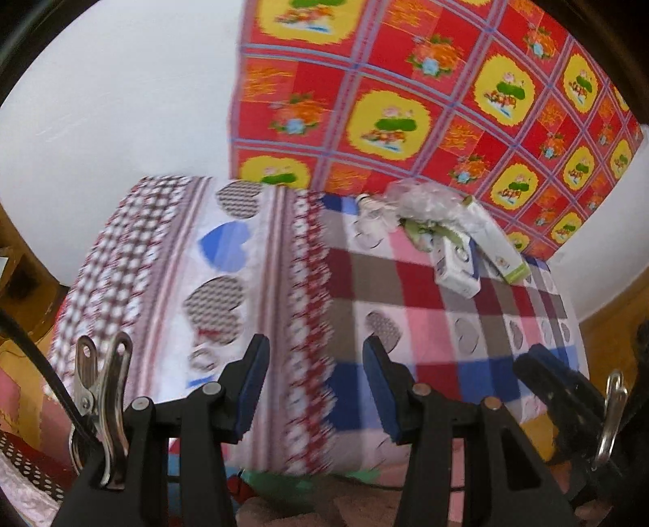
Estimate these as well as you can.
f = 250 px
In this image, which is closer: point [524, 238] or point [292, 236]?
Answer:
Point [292, 236]
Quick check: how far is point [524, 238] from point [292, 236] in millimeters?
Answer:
About 573 mm
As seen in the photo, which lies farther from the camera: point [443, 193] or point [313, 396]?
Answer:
Point [443, 193]
